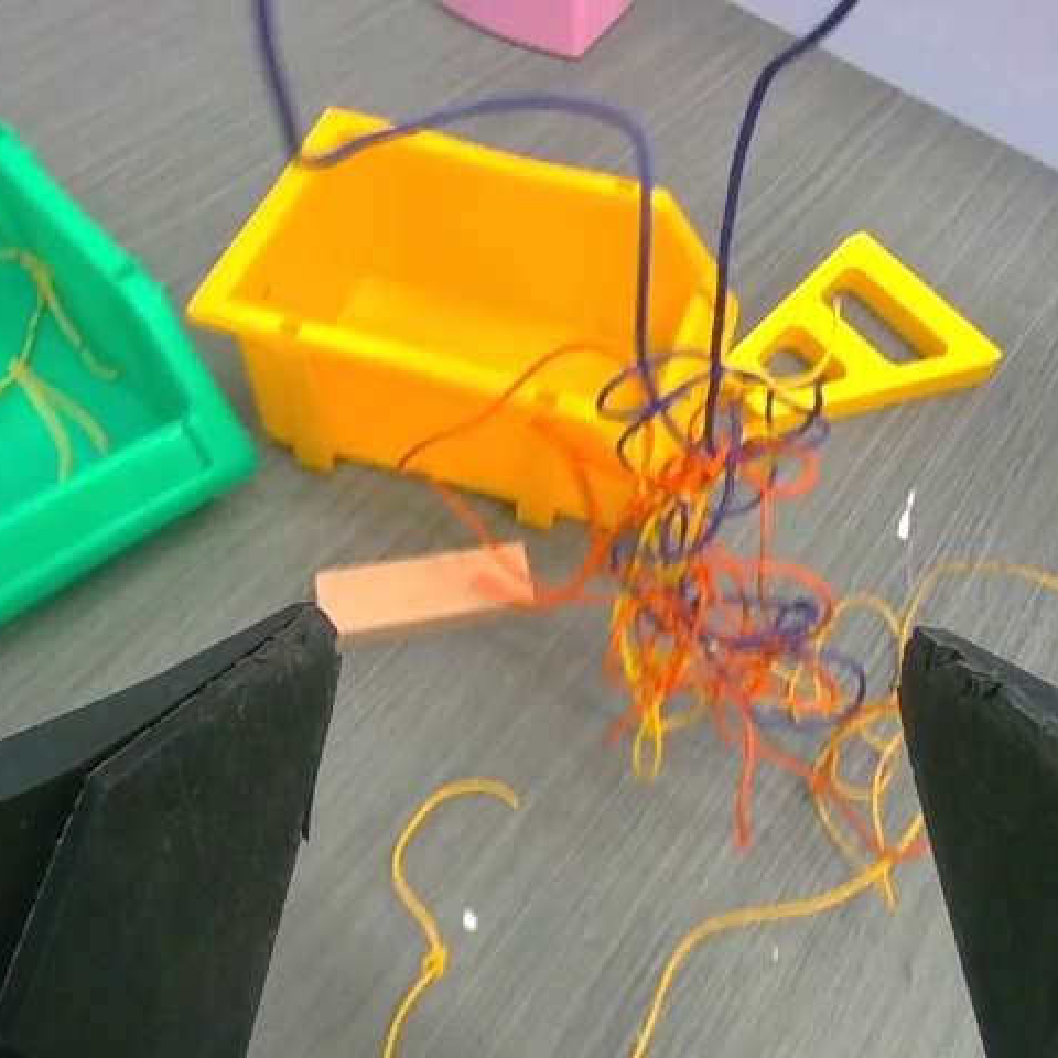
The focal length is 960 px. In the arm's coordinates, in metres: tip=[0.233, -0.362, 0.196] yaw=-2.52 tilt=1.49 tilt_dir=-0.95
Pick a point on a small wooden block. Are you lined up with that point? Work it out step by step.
Small wooden block: pixel (386, 600)
Spot straight below the gripper: (558, 925)
Error right in the picture ~ -0.067 m
Error up in the picture ~ 0.104 m
Picture right, in the arm's axes = (cos(yaw), sin(yaw)) = (cos(-2.52), sin(-2.52)) = (-0.813, -0.582)
Picture up, in the arm's axes = (-sin(yaw), cos(yaw)) = (0.582, -0.813)
Move = error right * picture right + error up * picture up = -0.067 * (-0.813, -0.582) + 0.104 * (0.582, -0.813) = (0.115, -0.046) m
Goal = tip + move = (0.233, -0.362) + (0.115, -0.046) = (0.348, -0.408) m
Length of the move = sqrt(0.115**2 + (-0.046)**2) = 0.124 m
Lined up (within 0.02 m)? 0.124 >= 0.02, so no
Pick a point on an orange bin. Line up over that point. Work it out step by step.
Orange bin: pixel (433, 258)
Spot straight below the gripper: (558, 925)
Error right in the picture ~ -0.070 m
Error up in the picture ~ 0.267 m
Picture right, in the arm's axes = (cos(yaw), sin(yaw)) = (cos(-2.52), sin(-2.52)) = (-0.813, -0.582)
Picture up, in the arm's axes = (-sin(yaw), cos(yaw)) = (0.582, -0.813)
Move = error right * picture right + error up * picture up = -0.070 * (-0.813, -0.582) + 0.267 * (0.582, -0.813) = (0.212, -0.176) m
Goal = tip + move = (0.233, -0.362) + (0.212, -0.176) = (0.445, -0.538) m
Length of the move = sqrt(0.212**2 + (-0.176)**2) = 0.276 m
Lined up before the move (within 0.02 m)? 0.276 >= 0.02, so no
